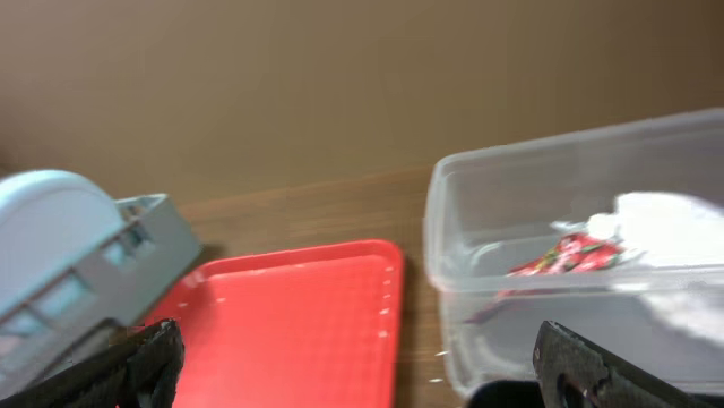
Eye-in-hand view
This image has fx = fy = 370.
Question: What distance lies between the red tray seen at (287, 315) and the tips of the gripper?
Answer: 306 mm

